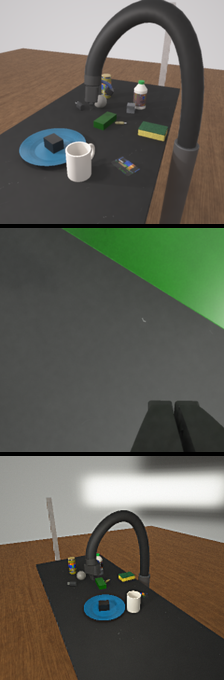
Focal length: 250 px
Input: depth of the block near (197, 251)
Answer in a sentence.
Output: The distance from the camera to the block near (197, 251) is 99 mm.
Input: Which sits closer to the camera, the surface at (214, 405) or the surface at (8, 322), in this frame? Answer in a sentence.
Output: Comparing how far the surface at (214, 405) and the surface at (8, 322) are from the camera, the nearer is the surface at (8, 322).
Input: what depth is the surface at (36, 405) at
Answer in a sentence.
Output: In camera coordinates, the surface at (36, 405) has a depth of 176 mm.
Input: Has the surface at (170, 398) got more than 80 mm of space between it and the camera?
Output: yes
